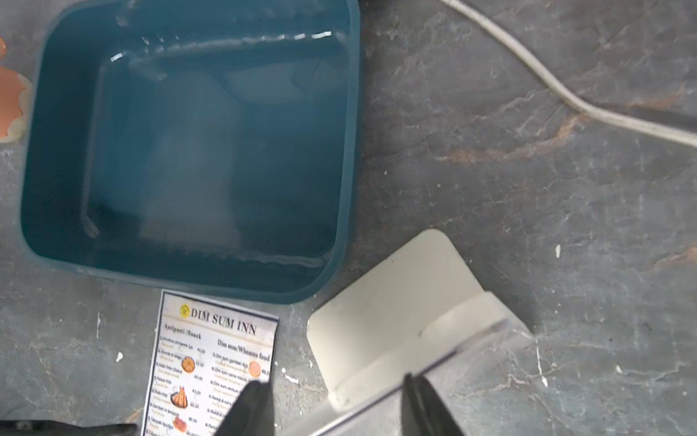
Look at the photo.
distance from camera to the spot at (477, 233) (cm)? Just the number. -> 30.9
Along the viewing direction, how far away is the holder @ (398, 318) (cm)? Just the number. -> 31.9
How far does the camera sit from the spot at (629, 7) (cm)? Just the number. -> 28.0
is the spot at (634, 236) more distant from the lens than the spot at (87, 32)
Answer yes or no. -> no
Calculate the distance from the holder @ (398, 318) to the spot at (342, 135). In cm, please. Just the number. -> 15.5
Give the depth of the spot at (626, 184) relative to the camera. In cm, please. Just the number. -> 27.9
